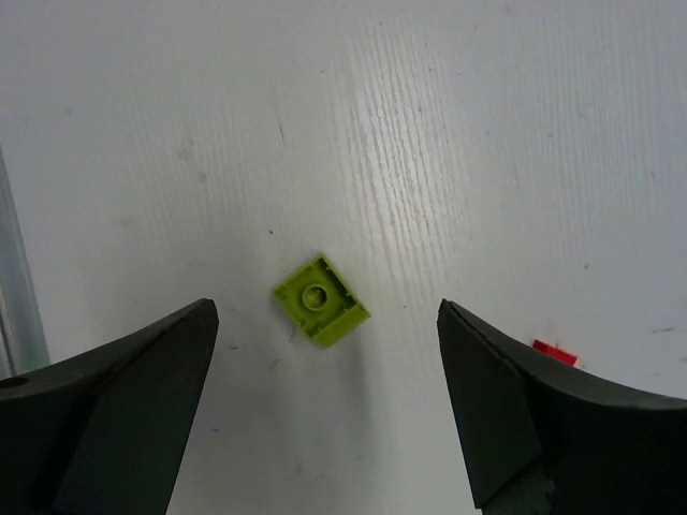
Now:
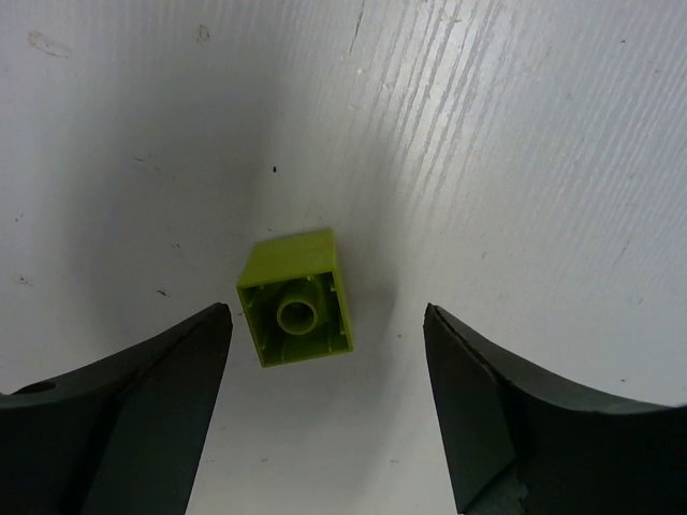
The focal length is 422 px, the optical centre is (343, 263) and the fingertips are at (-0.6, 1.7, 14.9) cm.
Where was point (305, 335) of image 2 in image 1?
[328, 311]
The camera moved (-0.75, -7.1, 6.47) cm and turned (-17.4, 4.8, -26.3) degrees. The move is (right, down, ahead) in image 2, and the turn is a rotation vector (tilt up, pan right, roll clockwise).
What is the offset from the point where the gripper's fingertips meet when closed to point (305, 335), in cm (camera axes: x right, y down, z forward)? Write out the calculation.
In image 1: (328, 311)
Lens distortion: small
Corrected for the turn = (328, 311) rotated by (17.4, -4.8, 26.3) degrees = (302, 166)
Disparity in y = 166 - 335 = -169 px
Pixels from centre = 166 - 263 = -97 px
Depth = (focal length × move down - pixels from centre × move ahead) / disparity = (422 × (-7.1) - (-97) × 6.47) / (-169) = (-2996.2 - (-627.59)) / (-169) = -2368.61 / (-169) = 14.0 cm
Right of the camera = (x - centre x) × depth / focal length = (305 - 343) × 14.0 / 422 = -1.3 cm
Down from the camera = (y - centre y) × depth / focal length = (335 - 263) × 14.0 / 422 = 2.4 cm
From the fingertips = (right, down, depth) - fingertips = (-1.3, 2.4, 14.0) - (-0.6, 1.7, 14.9) = (-0.7, 0.7, -0.9) cm
Is that point where the fingertips would close? yes
